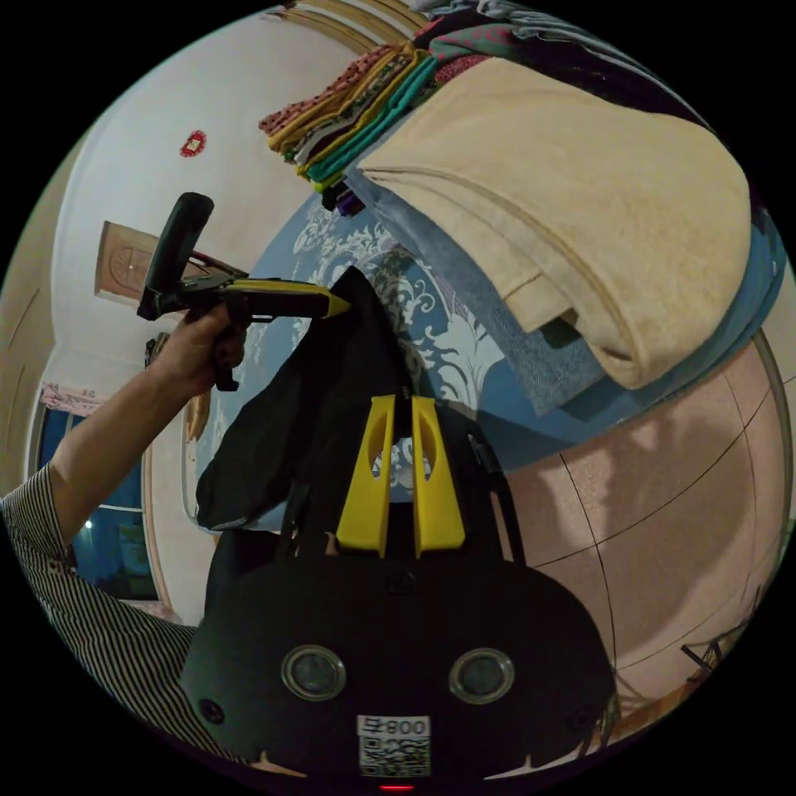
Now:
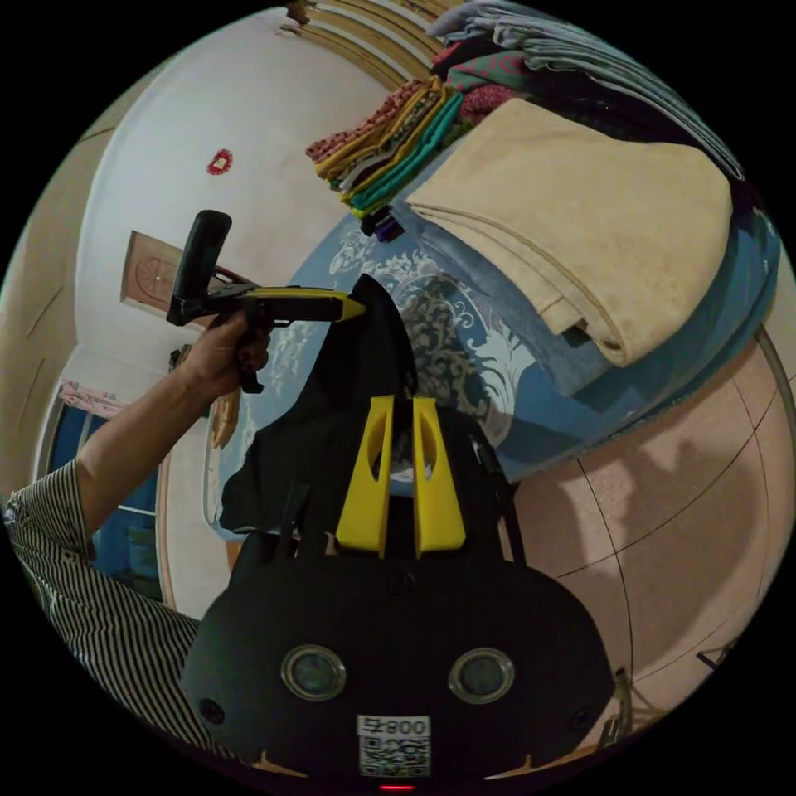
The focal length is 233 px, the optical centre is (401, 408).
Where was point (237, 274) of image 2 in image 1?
[209, 256]
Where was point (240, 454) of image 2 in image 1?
[212, 445]
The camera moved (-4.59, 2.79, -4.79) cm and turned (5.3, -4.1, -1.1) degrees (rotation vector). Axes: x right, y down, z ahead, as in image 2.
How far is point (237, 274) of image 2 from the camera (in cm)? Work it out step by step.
Same point in image 1: (209, 256)
Lens distortion: too large to triangulate
Depth by eye ≈ 224.3 cm
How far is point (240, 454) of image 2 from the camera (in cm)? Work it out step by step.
Same point in image 1: (212, 445)
Lens distortion: too large to triangulate
Depth by eye ≈ 98.1 cm
